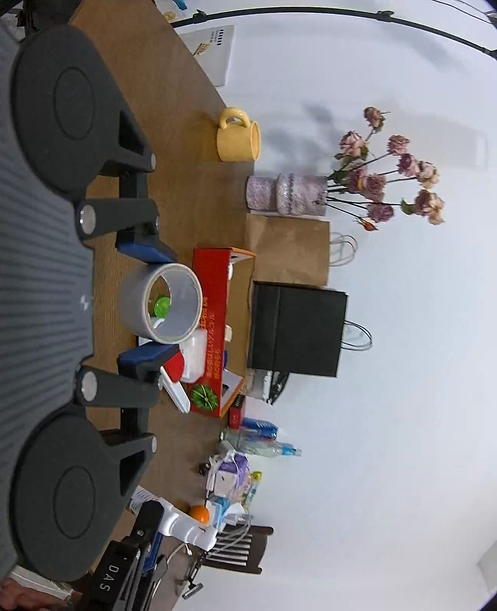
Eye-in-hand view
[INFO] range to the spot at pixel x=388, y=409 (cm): 86.7
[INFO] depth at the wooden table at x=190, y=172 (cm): 44.6
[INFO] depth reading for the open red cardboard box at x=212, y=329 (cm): 50.6
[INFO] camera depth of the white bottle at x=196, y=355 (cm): 45.4
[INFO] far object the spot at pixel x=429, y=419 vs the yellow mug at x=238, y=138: spot at pixel x=429, y=419
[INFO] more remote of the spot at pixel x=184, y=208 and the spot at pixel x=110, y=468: spot at pixel x=184, y=208
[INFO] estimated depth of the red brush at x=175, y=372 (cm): 41.6
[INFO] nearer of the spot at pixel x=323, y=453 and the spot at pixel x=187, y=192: spot at pixel x=187, y=192
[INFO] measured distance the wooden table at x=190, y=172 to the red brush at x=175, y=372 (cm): 33.1
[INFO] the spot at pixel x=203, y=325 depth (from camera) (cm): 51.0
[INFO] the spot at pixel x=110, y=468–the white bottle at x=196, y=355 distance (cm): 39.5
